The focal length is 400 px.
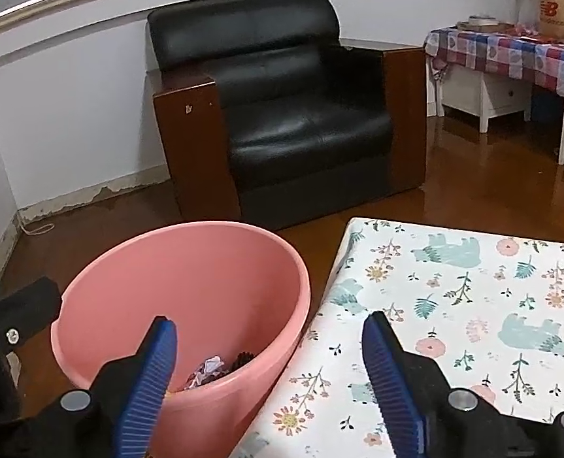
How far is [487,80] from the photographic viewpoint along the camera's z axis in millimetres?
1810

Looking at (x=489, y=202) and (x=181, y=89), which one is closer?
(x=181, y=89)

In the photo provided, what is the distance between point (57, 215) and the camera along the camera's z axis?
68.42 inches

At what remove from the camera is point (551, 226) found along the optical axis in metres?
1.179

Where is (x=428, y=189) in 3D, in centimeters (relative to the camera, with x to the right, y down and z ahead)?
(57.0, -15.0, 149.3)

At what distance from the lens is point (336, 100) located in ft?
4.658

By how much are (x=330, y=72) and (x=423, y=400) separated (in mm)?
1607

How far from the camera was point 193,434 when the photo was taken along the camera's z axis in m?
0.263

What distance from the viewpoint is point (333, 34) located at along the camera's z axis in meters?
1.611

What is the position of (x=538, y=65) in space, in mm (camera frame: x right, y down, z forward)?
(1141, -713, 1410)

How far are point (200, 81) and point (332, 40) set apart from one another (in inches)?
32.49

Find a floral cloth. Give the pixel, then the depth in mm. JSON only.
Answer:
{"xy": [561, 343], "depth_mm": 256}

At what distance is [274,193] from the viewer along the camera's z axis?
1267 millimetres

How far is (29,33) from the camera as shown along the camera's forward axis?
131.6 centimetres

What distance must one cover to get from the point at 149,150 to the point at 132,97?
276mm

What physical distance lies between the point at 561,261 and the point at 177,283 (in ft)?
1.316

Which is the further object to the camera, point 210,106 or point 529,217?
point 529,217

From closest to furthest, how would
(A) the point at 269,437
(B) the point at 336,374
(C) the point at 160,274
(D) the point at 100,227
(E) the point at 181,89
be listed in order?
1. (A) the point at 269,437
2. (B) the point at 336,374
3. (C) the point at 160,274
4. (E) the point at 181,89
5. (D) the point at 100,227
